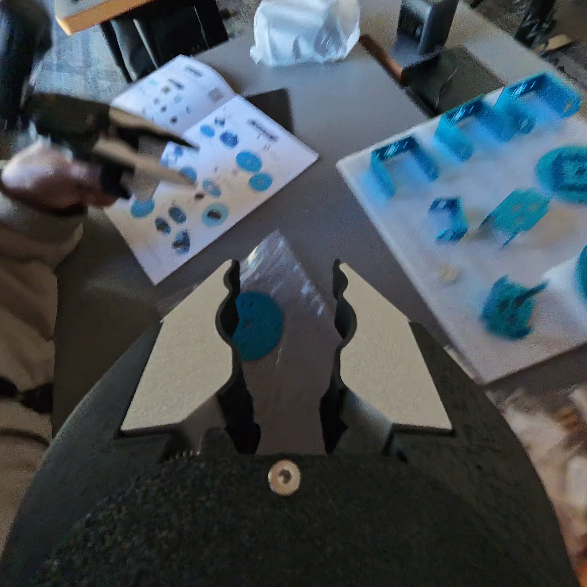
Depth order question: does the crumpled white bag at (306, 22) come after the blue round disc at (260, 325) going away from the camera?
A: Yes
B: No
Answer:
A
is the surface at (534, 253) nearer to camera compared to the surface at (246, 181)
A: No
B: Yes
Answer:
B
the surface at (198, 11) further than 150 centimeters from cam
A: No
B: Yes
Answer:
A
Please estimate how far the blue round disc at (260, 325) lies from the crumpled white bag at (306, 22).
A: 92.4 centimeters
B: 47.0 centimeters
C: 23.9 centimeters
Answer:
B
